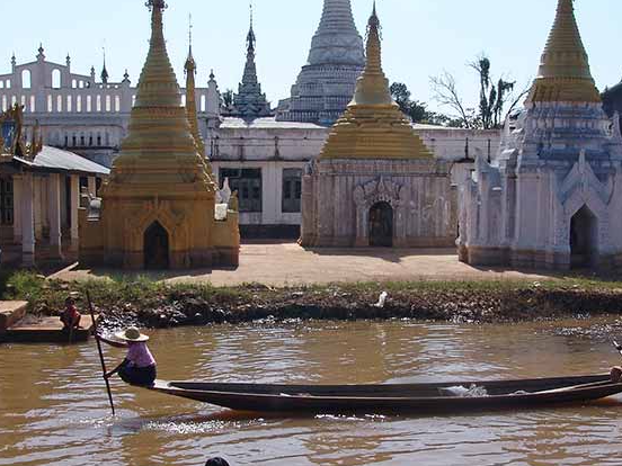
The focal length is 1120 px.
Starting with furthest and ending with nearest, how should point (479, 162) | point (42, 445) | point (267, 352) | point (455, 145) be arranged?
point (455, 145) > point (479, 162) > point (267, 352) > point (42, 445)

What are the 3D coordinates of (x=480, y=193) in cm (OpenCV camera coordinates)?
(474, -111, 3144)

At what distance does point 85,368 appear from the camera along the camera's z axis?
1821 centimetres

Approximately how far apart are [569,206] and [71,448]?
62.3 ft

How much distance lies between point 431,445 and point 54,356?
8.29m

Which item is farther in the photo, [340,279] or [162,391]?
[340,279]

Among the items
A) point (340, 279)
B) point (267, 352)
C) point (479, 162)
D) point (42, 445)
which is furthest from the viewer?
point (479, 162)

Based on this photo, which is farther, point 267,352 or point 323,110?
point 323,110

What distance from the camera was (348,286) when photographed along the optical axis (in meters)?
25.0

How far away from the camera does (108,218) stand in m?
29.3

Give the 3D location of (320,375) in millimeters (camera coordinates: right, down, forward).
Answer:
(153, 2276, 17795)

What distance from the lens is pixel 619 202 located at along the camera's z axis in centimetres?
2966

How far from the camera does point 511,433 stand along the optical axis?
46.3ft

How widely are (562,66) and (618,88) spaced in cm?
2926

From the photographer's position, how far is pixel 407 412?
49.2 feet

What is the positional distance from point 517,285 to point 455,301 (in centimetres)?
187

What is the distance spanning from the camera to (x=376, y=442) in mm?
13649

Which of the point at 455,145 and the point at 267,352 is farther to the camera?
the point at 455,145

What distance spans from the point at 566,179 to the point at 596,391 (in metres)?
15.0

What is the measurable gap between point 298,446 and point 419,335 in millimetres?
8657

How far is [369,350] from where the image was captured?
66.3 feet

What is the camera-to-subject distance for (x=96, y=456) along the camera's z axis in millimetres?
12881

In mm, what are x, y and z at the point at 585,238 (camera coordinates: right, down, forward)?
(7379, 143, 30196)
